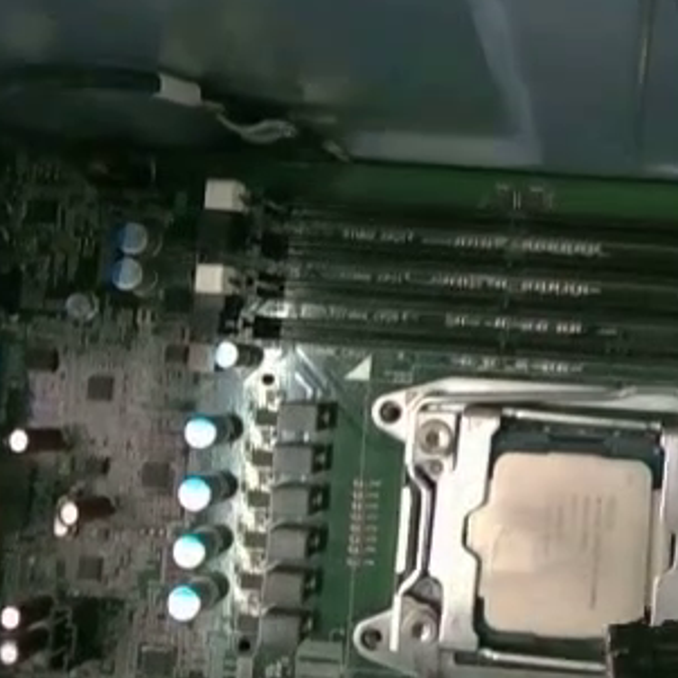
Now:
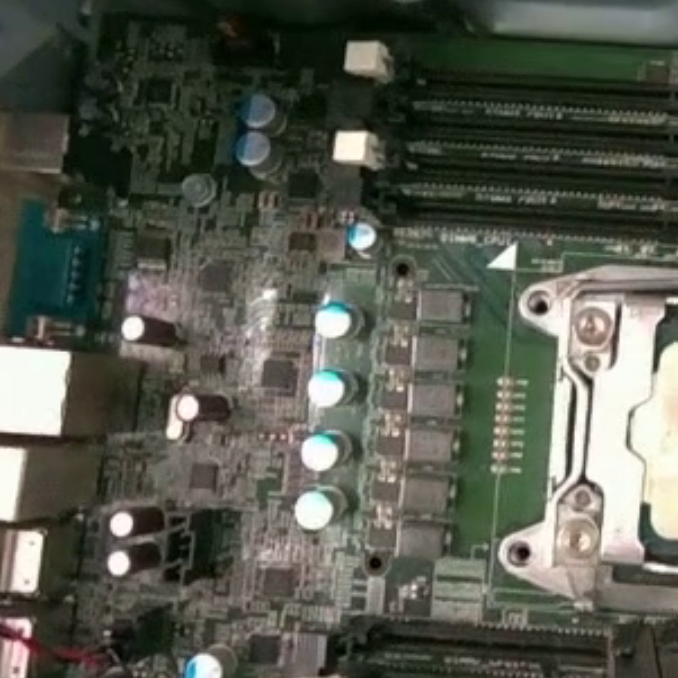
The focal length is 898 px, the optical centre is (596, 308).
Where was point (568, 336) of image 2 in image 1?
[413, 445]
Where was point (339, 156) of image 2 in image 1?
[199, 287]
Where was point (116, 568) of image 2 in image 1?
[6, 656]
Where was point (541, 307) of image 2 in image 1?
[393, 415]
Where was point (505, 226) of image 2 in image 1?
[361, 340]
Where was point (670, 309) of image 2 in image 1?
[505, 420]
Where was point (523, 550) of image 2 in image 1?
[376, 635]
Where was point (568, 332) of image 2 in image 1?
[413, 441]
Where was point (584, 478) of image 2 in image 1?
[426, 573]
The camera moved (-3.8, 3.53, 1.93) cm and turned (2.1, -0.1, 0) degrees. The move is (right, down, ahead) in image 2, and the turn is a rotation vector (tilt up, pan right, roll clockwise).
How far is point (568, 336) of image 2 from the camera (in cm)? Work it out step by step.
In image 1: (413, 445)
Lens distortion: small
With the camera's turn undone = (413, 445) rotated by (-2.1, 0.1, 0) degrees = (413, 479)
Shift in x = 413 - 568 = -155 px
Pixels from centre = 413 - 596 = -183 px
Depth = (focal length · move right - pixels from centre · move ahead) / shift = (898 · (-3.8) - (-183) · 1.93) / (-155) = (-3412.4 - (-353.19)) / (-155) = -3059.21 / (-155) = 19.7 cm
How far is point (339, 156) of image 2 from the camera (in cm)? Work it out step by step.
In image 1: (199, 287)
Lens distortion: small
With the camera's turn undone = (199, 287) rotated by (-2.1, 0.1, 0) degrees = (201, 320)
Shift in y = 320 - 156 = 164 px
Pixels from centre = 320 - 308 = 12 px
Depth = (focal length · move down - pixels from centre · move ahead) / shift = (898 · 3.53 - 12 · 1.93) / 164 = (3169.94 - 23.16) / 164 = 3146.78 / 164 = 19.2 cm
